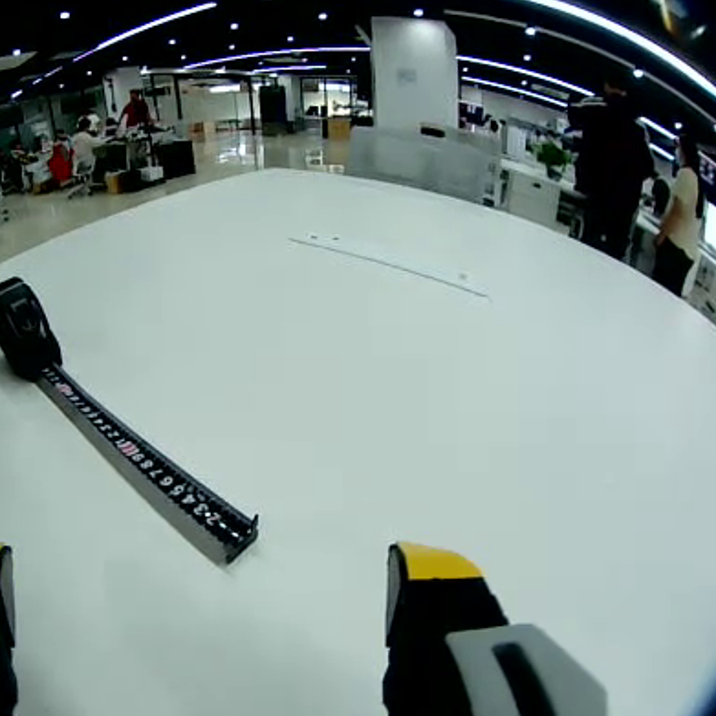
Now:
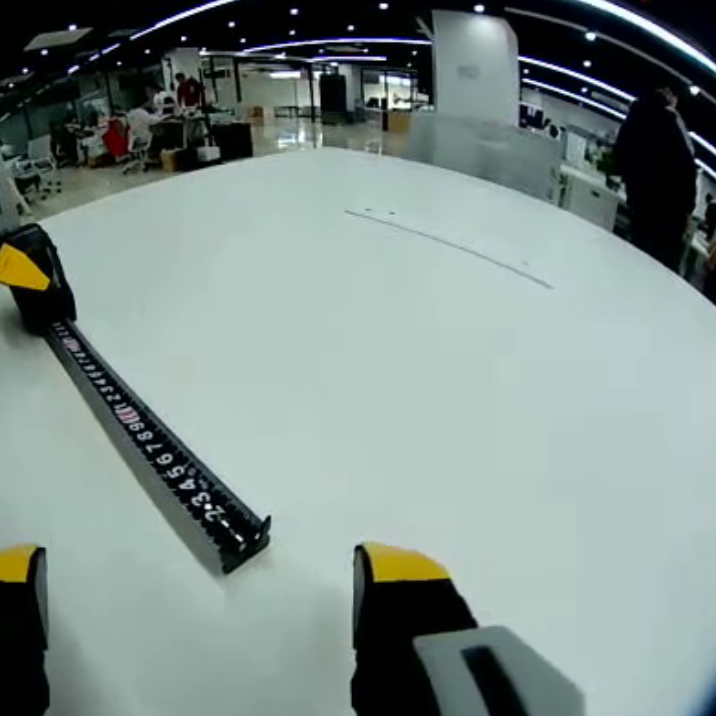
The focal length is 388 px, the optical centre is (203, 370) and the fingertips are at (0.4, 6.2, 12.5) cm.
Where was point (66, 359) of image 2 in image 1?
[63, 403]
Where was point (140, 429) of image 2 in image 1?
[141, 459]
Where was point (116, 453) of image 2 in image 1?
[122, 480]
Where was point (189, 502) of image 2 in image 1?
[192, 512]
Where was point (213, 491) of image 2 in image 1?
[209, 502]
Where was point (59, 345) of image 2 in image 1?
[53, 389]
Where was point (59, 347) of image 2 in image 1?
[53, 391]
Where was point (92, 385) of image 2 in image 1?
[92, 425]
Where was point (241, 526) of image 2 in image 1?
[236, 525]
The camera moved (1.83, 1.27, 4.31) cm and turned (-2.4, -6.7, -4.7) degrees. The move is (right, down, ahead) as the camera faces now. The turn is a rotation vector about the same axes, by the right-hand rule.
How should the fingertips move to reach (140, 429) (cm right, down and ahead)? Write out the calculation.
Same point in image 1: (141, 459)
Lens distortion: small
With the camera's turn undone = (141, 459) rotated by (2.4, 6.7, 4.7) degrees = (181, 438)
Shift in x = 181 − 140 = 41 px
Pixels from centre = 181 − 203 = -22 px
Depth = (focal length × move right − pixels from centre × move ahead) / shift = (388 × 1.83 − (-22) × 4.31) / 41 = (710.04 − (-94.82)) / 41 = 804.86 / 41 = 19.6 cm
Right of the camera = (x − centre x) × depth / focal length = (140 − 203) × 19.6 / 388 = -3.2 cm
Down from the camera = (y − centre y) × depth / focal length = (429 − 370) × 19.6 / 388 = 3.0 cm
Offset = (right, down, depth) − fingertips = (-3.2, 3.0, 19.6) − (0.4, 6.2, 12.5) = (-3.6, -3.2, 7.1) cm
Between the fingers? no
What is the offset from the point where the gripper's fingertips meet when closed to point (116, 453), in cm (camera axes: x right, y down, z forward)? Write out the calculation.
Same point in image 1: (122, 480)
Lens distortion: small
With the camera's turn undone = (122, 480) rotated by (2.4, 6.7, 4.7) degrees = (161, 456)
Shift in x = 161 − 116 = 45 px
Pixels from centre = 161 − 203 = -42 px
Depth = (focal length × move right − pixels from centre × move ahead) / shift = (388 × 1.83 − (-42) × 4.31) / 45 = (710.04 − (-181.02)) / 45 = 891.06 / 45 = 19.8 cm
Right of the camera ≈ -4.6 cm
Down from the camera ≈ 4.4 cm
Offset = (right, down, depth) − fingertips = (-4.6, 4.4, 19.8) − (0.4, 6.2, 12.5) = (-5.0, -1.8, 7.3) cm
Between the fingers? no
